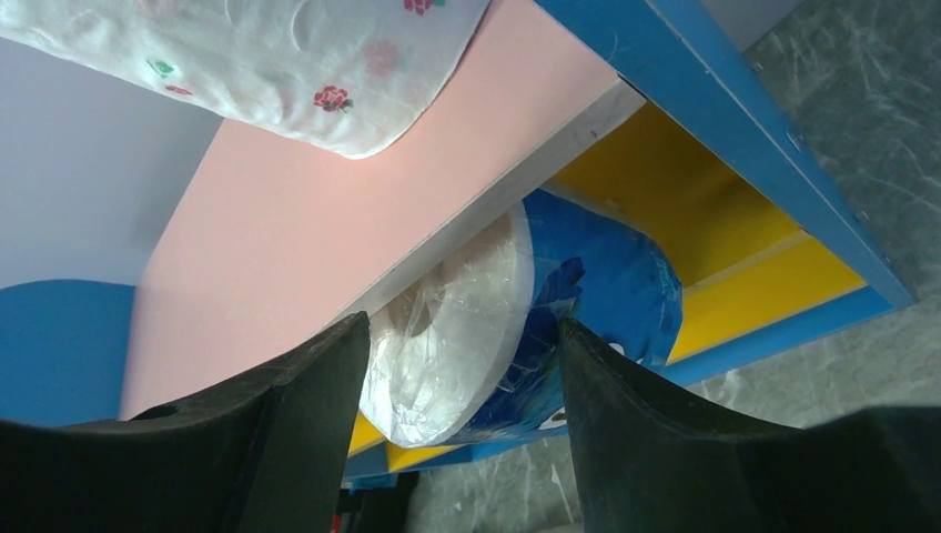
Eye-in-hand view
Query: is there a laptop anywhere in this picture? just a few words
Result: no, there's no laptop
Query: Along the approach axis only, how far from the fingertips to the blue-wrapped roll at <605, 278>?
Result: Roughly 20 millimeters
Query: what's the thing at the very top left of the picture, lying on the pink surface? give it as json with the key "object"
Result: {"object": "white cloth with a floral print"}
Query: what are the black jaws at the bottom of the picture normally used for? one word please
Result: gripping
